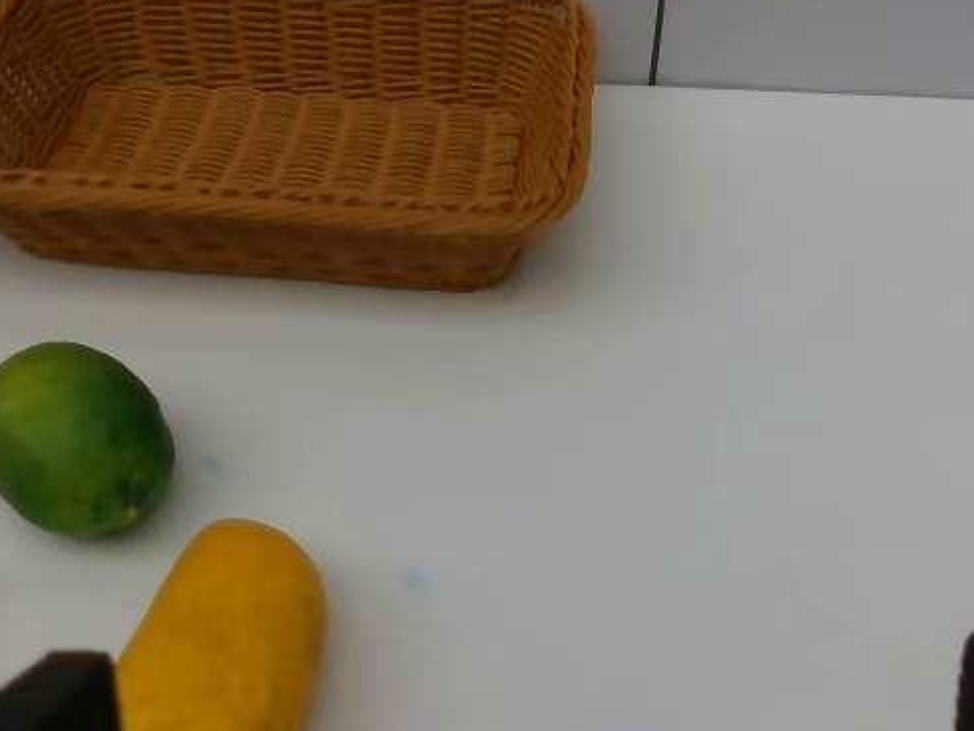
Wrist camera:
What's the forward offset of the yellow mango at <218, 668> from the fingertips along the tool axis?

Approximately 21cm.

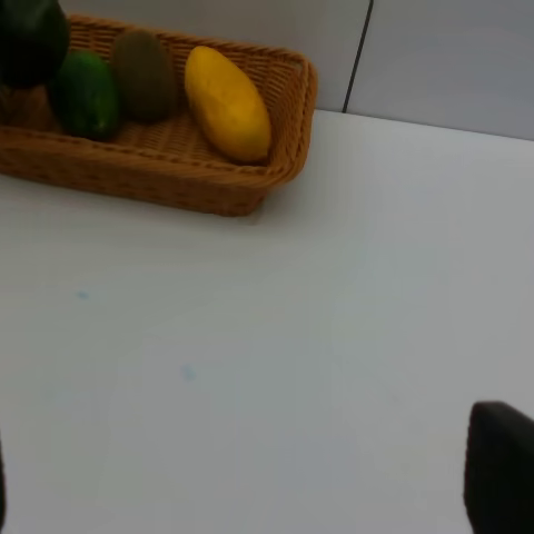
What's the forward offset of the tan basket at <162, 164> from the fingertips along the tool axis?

Approximately 40cm.

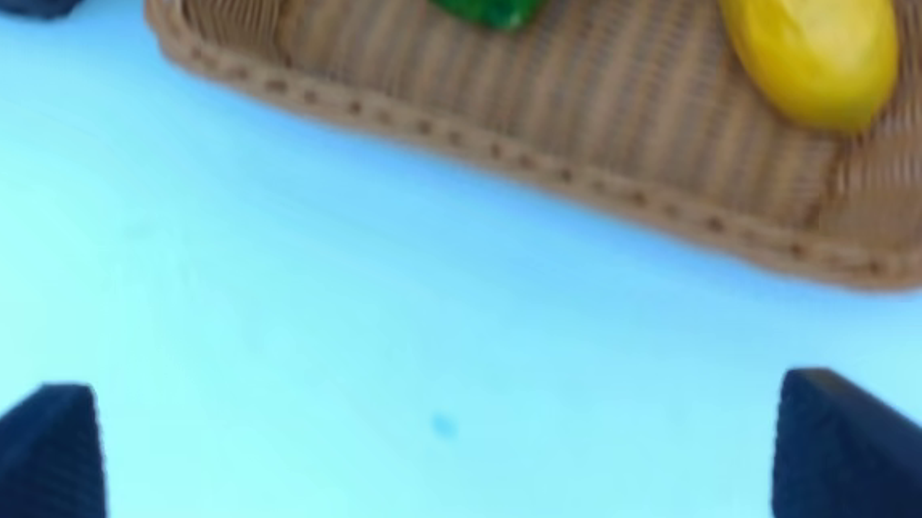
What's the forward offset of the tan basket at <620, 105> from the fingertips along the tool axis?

Approximately 30cm.

